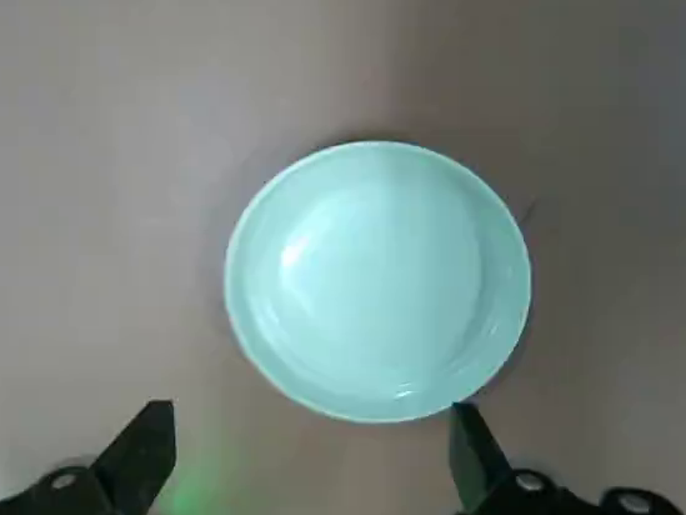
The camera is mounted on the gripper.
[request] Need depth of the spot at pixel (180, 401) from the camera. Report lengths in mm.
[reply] 382
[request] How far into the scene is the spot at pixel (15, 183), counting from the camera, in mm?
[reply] 333
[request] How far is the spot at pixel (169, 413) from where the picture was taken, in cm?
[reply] 14
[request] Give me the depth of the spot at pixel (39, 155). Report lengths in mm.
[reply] 325
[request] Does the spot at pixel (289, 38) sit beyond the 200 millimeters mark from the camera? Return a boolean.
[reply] True
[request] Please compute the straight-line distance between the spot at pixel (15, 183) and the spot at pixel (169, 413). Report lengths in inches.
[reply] 11
